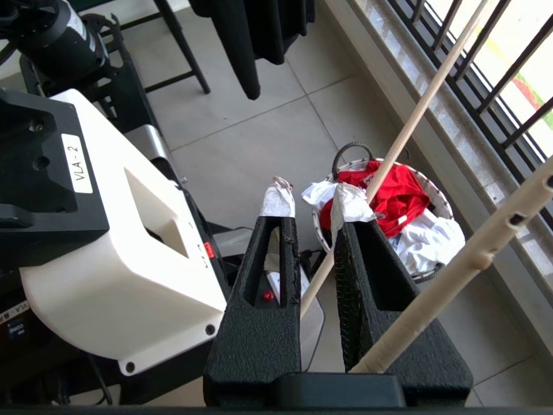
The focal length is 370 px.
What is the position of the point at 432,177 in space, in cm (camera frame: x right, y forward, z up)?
(54.9, 131.2, 10.7)

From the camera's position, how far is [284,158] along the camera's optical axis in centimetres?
145.0

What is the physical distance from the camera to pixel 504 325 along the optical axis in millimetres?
1177

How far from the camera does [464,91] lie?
3.608 feet

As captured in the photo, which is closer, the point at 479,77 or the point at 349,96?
the point at 479,77

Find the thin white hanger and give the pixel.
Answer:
[412,123]

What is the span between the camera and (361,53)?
1.45 metres

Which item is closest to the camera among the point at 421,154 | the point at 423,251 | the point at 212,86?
the point at 423,251

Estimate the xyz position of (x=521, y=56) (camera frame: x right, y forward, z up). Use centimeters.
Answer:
(57.8, 87.4, 35.7)

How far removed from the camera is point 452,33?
3.617 ft

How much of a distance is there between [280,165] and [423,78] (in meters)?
0.58

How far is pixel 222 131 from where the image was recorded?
1.52 metres

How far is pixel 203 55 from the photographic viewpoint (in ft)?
5.41

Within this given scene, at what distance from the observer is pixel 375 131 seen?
1.44 m

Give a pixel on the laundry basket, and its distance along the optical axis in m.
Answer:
(435,195), 1.011 m

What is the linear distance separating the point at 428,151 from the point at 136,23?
1303mm

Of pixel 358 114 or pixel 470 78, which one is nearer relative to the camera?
pixel 470 78

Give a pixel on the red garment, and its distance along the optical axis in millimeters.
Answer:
[398,196], 981 millimeters

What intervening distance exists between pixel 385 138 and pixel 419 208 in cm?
53.7

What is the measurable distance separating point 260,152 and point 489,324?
989mm
